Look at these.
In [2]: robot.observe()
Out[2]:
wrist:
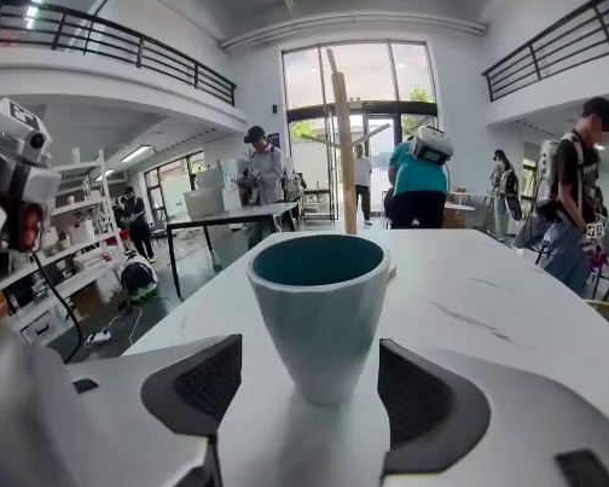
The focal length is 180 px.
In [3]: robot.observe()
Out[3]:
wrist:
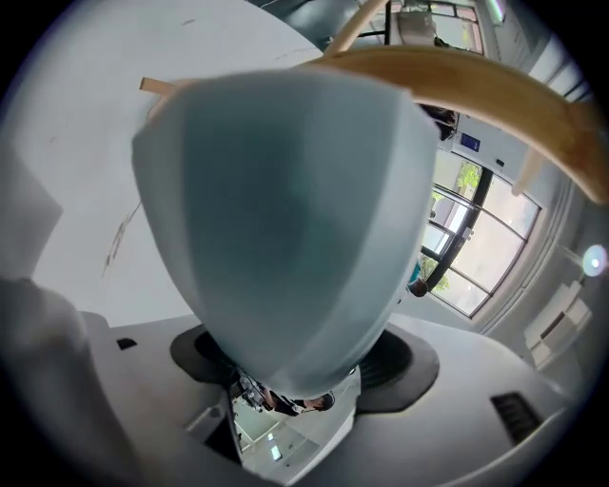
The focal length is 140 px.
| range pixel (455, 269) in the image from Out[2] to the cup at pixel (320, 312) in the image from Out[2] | 0.35 m. |
